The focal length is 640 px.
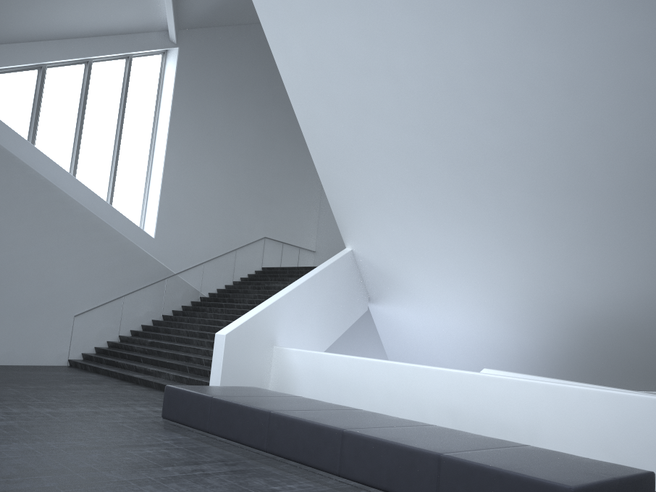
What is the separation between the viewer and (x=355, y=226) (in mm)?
15900

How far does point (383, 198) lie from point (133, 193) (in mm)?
8503

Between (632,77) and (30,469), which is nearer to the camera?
(30,469)

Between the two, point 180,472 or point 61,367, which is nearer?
point 180,472

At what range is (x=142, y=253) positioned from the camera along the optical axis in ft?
60.5

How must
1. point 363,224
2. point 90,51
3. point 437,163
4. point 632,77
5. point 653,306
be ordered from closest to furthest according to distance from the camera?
point 632,77, point 653,306, point 437,163, point 363,224, point 90,51

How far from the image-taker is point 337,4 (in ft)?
35.2

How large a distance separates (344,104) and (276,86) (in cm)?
1181

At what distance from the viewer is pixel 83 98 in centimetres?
1735

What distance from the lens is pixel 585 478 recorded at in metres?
4.77

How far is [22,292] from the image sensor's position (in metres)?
15.4

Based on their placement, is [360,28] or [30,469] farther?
[360,28]

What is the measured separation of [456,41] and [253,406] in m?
5.96

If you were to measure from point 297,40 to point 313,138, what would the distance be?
2578 mm

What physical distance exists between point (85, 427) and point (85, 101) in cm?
1169

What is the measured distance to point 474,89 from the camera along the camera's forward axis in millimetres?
9850

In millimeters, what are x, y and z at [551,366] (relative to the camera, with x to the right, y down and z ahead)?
(4868, 2620, 13885)

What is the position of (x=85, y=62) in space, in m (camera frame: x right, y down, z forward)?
(-6.52, -4.93, 17.46)

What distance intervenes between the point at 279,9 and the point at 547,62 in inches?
215

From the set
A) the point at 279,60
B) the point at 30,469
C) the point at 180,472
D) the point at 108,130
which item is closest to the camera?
the point at 30,469

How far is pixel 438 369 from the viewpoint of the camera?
10011 mm

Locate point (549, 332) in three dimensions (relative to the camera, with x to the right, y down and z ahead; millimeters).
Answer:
(4531, 1774, 13018)

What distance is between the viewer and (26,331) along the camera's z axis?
15443 mm
